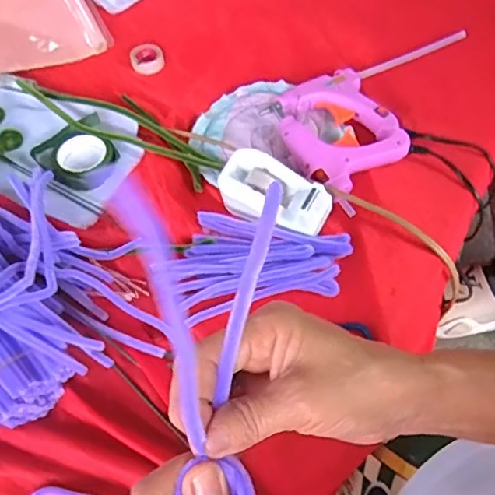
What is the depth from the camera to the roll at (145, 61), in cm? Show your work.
Edges: (129, 60), (165, 60)
Real span across the line of sight ≈ 4.0 cm
Span in the image = 165 − 129 = 36 px
Focal length ≈ 560 px
Depth = focal length × real span / span in the image = 560 × 4.0 / 36 = 62.2 cm
